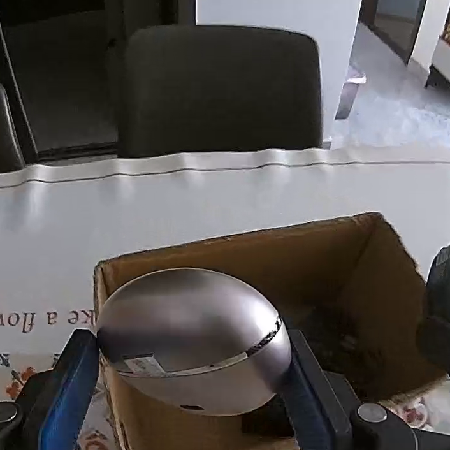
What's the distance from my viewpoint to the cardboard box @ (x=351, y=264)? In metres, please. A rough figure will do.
roughly 0.33 m

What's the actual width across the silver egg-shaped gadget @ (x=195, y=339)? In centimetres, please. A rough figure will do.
roughly 5 cm

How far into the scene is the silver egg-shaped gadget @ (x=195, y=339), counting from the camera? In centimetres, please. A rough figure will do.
roughly 9 cm

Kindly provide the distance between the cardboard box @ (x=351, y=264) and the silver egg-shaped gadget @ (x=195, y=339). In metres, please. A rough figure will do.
roughly 0.28 m

